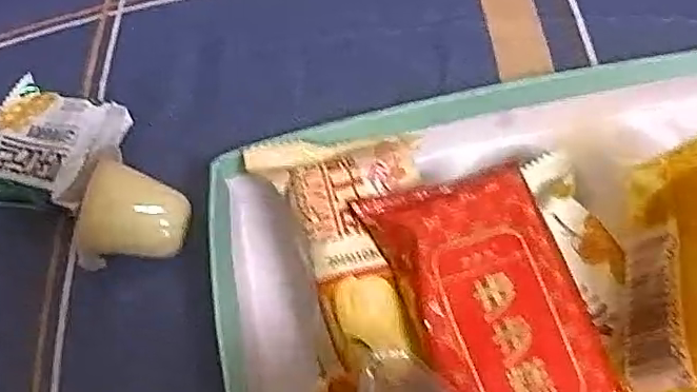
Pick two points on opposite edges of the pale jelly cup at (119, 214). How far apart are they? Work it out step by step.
True size ≈ 4.3 cm
Edge pixels: (81, 203), (185, 235)
Size in the image = √((185 - 81)² + (235 - 203)²) = 109 px
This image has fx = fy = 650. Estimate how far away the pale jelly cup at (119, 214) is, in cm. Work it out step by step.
Distance from the camera = focal length · true size / size in the image = 650 · 4.3 / 109 = 25.6 cm
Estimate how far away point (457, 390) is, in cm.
17.9
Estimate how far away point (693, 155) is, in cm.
18.3
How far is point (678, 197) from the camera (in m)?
0.18
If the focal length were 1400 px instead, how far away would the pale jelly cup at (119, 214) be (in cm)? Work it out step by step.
Distance from the camera = focal length · true size / size in the image = 1400 · 4.3 / 109 = 55.2 cm
